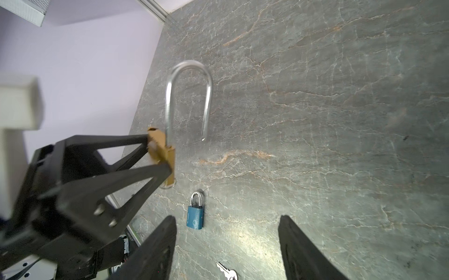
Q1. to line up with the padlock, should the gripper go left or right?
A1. left

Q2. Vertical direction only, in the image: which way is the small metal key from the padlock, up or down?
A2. down

